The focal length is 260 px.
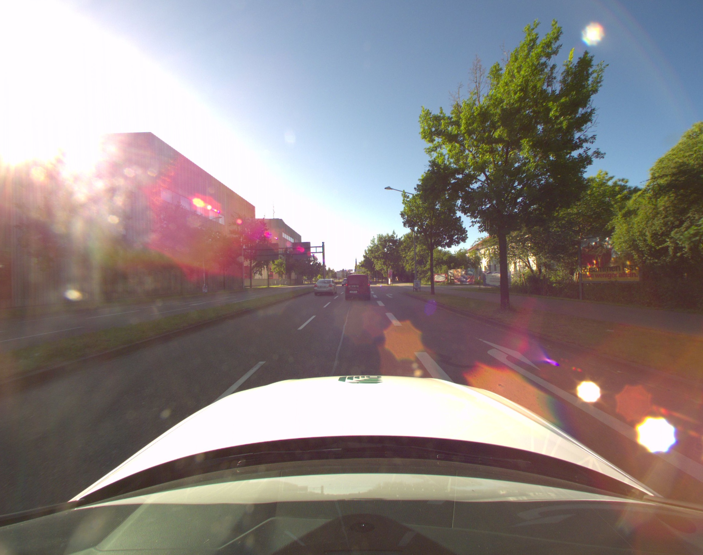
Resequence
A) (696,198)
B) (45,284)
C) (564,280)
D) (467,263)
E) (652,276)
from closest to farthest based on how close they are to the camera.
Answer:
(696,198)
(652,276)
(564,280)
(45,284)
(467,263)

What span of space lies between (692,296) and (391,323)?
492 inches

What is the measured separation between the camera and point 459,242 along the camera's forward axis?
19.4 m

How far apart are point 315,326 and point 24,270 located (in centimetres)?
2893

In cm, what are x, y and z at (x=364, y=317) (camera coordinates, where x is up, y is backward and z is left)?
(-160, -1027, -32)

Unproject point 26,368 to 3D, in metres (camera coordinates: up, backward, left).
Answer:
(-1.40, -4.04, 5.07)

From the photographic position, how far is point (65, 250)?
18.4 meters

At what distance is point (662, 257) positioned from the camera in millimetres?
10973

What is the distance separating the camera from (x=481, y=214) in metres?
11.3

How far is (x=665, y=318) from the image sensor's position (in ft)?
24.4

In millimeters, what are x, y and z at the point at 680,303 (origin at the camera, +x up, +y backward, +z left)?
(-1111, -10660, -13140)

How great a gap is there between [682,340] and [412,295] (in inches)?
610

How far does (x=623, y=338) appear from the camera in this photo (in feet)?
18.6

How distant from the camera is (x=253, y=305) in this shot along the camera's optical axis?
1302 cm

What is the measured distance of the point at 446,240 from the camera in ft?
62.4

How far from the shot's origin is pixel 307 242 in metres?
47.5

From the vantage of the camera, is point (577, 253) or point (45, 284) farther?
point (45, 284)

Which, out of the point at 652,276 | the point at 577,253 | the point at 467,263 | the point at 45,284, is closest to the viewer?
the point at 652,276

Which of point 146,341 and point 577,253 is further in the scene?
point 577,253

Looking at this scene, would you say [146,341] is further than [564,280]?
No

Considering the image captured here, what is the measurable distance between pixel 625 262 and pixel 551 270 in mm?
6100

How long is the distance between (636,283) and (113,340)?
19.1 meters

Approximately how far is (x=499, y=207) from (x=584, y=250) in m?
11.3
